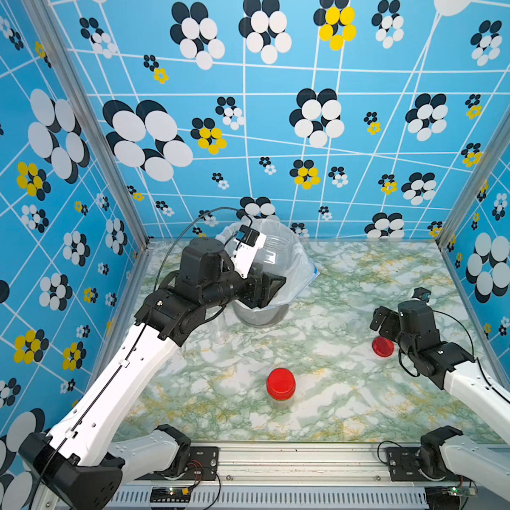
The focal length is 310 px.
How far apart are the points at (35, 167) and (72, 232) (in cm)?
18.7
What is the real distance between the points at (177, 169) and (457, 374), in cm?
95.1
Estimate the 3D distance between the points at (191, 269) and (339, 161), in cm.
71.8
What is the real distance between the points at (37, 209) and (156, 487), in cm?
70.5
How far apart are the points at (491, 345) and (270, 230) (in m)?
0.790
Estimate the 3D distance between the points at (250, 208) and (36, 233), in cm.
64.5
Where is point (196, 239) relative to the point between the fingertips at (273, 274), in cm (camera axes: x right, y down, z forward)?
-12.8, -6.0, -15.8
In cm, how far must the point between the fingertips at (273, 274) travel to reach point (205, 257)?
21.9
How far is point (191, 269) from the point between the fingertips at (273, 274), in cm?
23.0
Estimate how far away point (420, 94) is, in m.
0.857
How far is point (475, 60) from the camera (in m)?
0.786
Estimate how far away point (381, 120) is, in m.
0.917
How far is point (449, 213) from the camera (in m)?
1.164
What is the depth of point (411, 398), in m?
0.851
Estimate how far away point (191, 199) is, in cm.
112.8
